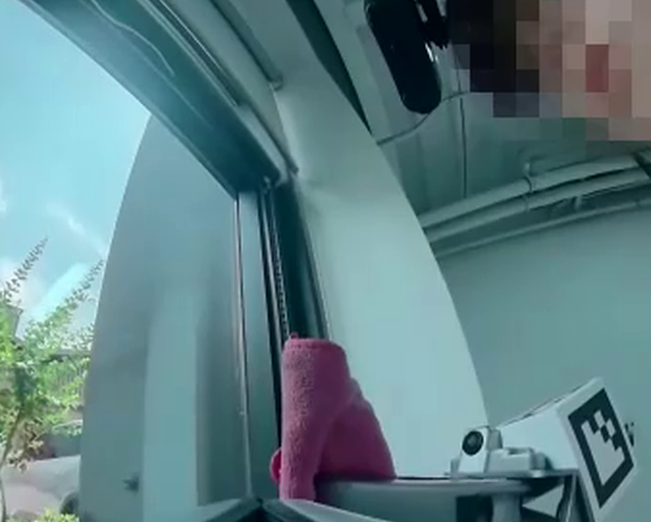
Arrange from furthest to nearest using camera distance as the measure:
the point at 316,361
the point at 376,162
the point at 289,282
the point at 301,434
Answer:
the point at 376,162 → the point at 289,282 → the point at 316,361 → the point at 301,434

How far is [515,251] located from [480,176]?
59.2cm

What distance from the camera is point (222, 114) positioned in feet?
1.84

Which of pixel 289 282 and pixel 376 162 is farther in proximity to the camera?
pixel 376 162

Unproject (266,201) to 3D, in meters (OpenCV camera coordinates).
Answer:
(-0.128, -0.138, 0.670)

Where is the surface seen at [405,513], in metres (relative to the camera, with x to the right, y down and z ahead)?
(0.043, 0.108, 0.100)

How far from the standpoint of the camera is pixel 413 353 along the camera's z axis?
0.46 metres

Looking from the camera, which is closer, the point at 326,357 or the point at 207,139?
the point at 326,357

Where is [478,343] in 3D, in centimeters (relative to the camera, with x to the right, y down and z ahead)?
(102.0, 48.3, 183.0)

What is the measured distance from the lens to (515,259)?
2.08 metres

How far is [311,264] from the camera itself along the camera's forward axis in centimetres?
60.5

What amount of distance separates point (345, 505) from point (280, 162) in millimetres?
717

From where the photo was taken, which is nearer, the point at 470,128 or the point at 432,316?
the point at 432,316

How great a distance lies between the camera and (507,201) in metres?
1.91

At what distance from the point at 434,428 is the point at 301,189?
0.61m

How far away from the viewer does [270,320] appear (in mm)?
489

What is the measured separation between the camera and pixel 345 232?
2.108 feet

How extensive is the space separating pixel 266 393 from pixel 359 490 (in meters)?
0.34

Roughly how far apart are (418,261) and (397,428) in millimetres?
295

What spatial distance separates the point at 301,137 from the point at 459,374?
0.76 metres

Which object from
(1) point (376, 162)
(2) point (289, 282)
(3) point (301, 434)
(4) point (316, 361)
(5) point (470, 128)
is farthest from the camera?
(5) point (470, 128)

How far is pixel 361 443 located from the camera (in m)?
0.14

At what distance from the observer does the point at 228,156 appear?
63.6cm
